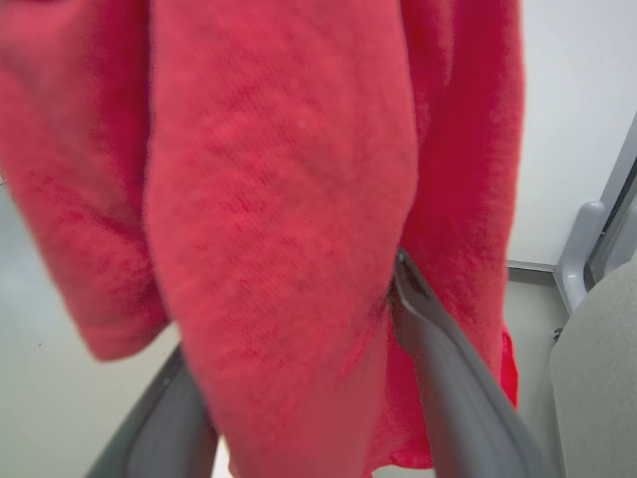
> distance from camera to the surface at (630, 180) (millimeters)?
Depth: 539 mm.
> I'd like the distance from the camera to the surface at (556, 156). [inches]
Its depth is about 21.6 in.
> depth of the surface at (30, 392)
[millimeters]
Somewhere near 653 mm.
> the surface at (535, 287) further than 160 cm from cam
No.
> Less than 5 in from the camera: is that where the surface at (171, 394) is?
Yes.
